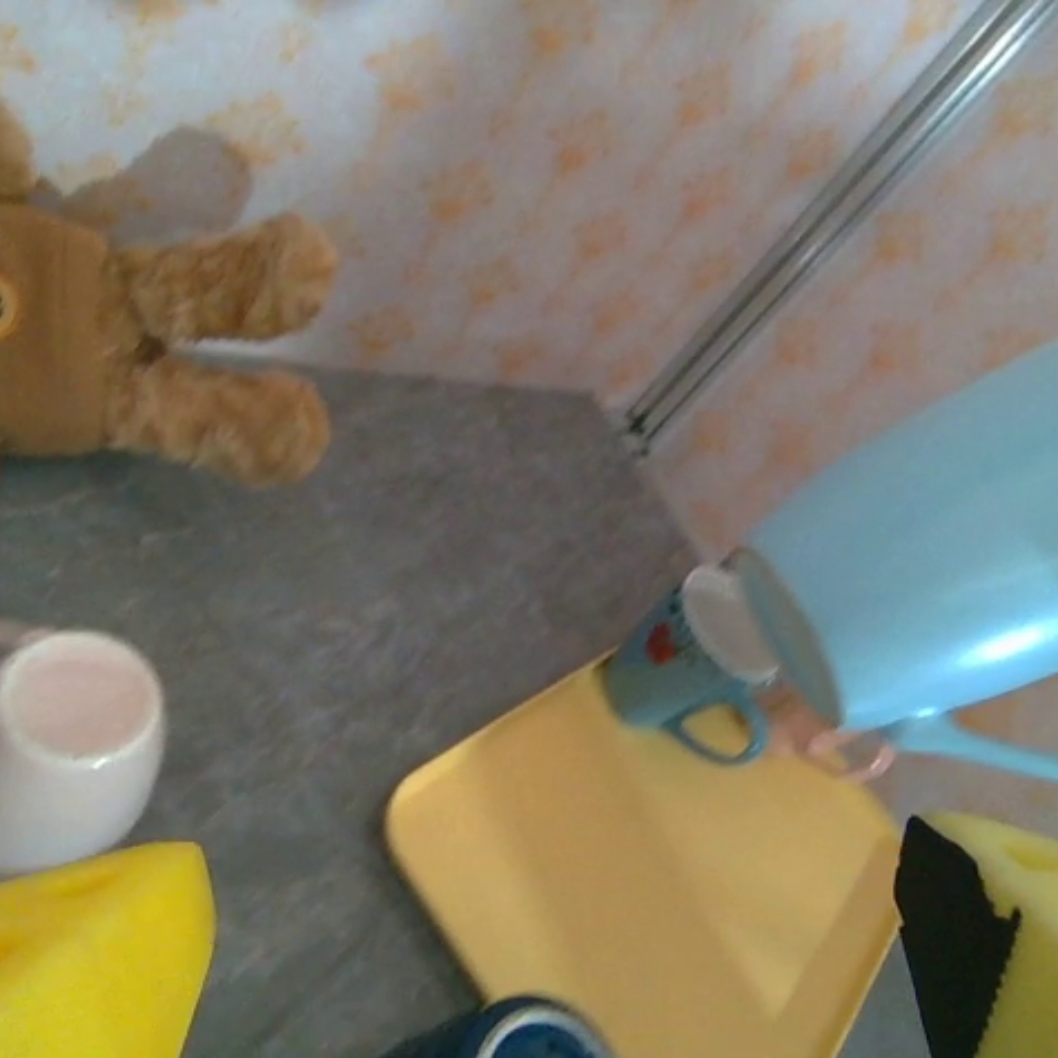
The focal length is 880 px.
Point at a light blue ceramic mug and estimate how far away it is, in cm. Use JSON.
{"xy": [1043, 522], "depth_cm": 20.6}
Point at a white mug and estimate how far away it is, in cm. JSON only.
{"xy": [43, 767], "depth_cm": 28.5}
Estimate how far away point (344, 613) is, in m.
0.525
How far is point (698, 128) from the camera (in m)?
0.641
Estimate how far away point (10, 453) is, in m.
0.446
